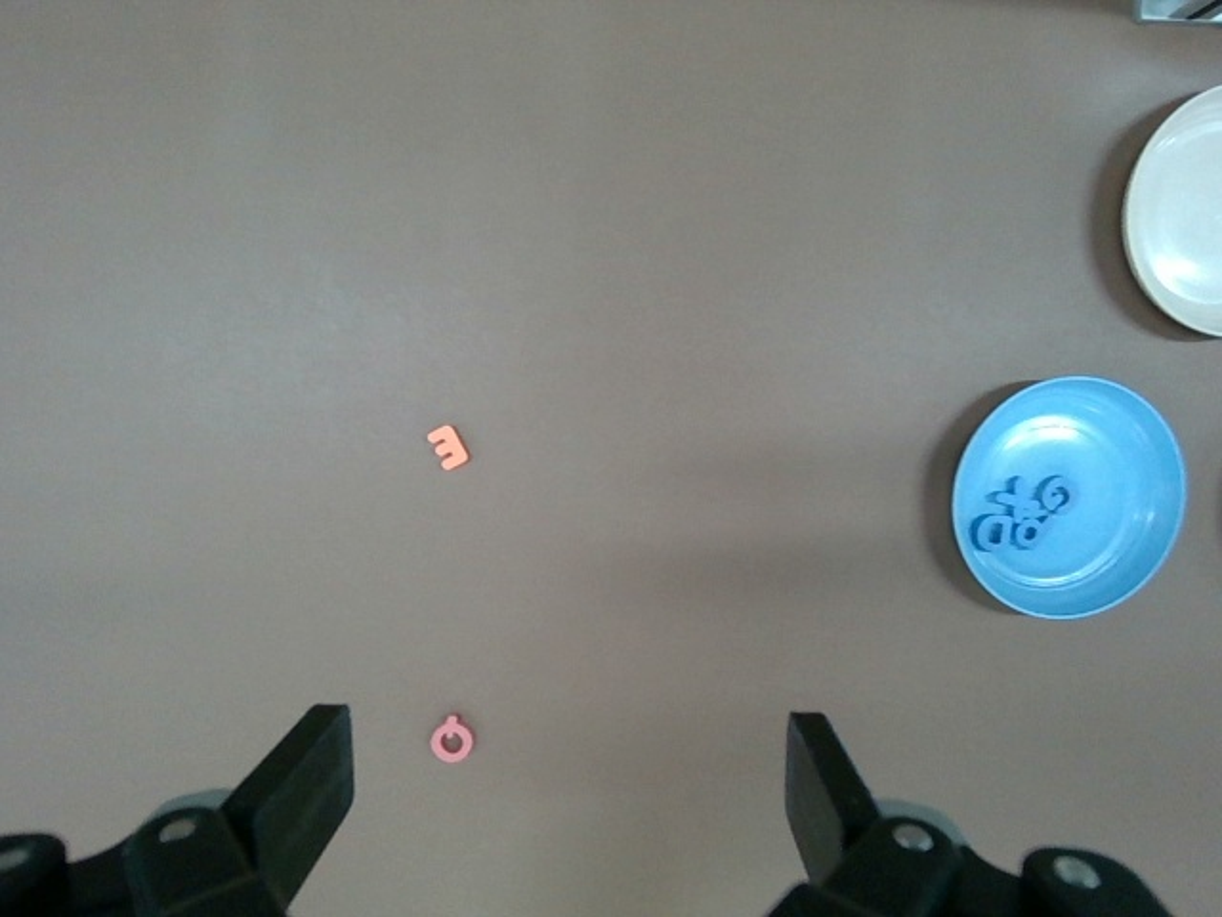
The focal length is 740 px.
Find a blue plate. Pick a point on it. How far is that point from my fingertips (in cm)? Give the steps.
Where the fingertips would meet: pixel (570, 746), depth ≈ 16.4 cm
Blue plate: pixel (1072, 482), depth ≈ 61.4 cm
Ahead = object depth - fingertip depth = 61.4 - 16.4 = 45.0 cm
Right of the fingertips ≈ 39.1 cm
Down from the fingertips ≈ -4.9 cm
Total distance = √(ahead² + right² + down²) = √(45.0² + 39.1² + (-4.9)²) = 59.8 cm
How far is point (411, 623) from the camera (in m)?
0.591
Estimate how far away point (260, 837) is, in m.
0.114
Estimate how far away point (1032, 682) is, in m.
0.637
